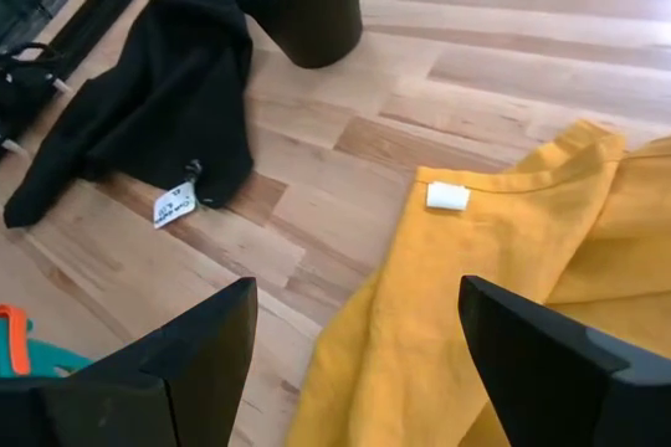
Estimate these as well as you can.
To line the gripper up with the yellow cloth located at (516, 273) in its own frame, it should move 10.2 cm to the right and 5.4 cm down.
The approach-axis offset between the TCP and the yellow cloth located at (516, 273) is 11.4 cm.
